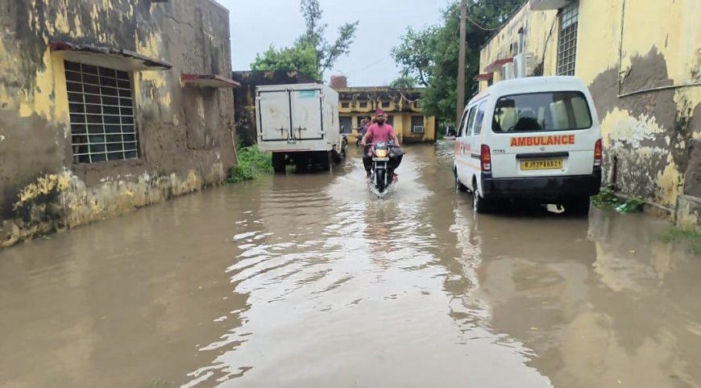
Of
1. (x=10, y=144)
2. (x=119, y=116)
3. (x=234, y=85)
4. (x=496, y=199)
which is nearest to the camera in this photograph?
(x=10, y=144)

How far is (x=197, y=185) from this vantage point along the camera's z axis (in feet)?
35.7

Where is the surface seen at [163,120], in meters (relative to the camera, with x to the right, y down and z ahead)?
(-3.68, -1.45, 9.54)

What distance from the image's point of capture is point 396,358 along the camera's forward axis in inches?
112

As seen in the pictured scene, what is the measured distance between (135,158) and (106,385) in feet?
21.9

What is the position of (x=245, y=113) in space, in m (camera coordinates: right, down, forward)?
(-4.25, -3.26, 19.53)

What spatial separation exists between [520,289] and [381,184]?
5464 millimetres

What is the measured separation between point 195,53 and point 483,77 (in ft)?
38.2

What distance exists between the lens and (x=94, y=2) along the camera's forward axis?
731 cm

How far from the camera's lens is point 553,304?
11.8 feet

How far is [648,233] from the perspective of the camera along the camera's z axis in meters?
5.68

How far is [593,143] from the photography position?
6.16m

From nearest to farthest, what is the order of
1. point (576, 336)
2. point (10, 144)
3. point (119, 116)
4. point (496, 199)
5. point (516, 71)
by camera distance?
1. point (576, 336)
2. point (10, 144)
3. point (496, 199)
4. point (119, 116)
5. point (516, 71)

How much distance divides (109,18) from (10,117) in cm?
268

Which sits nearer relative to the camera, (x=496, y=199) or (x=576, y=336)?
(x=576, y=336)

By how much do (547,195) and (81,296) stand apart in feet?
17.8

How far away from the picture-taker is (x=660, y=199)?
6.64m

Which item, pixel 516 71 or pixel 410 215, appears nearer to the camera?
pixel 410 215

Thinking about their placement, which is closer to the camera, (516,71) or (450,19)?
(516,71)

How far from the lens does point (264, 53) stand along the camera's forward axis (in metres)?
26.5

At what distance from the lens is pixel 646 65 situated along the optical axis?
702 centimetres

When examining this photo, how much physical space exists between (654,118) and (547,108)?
1.81 m

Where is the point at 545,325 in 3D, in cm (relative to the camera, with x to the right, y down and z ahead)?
(131, 89, 326)
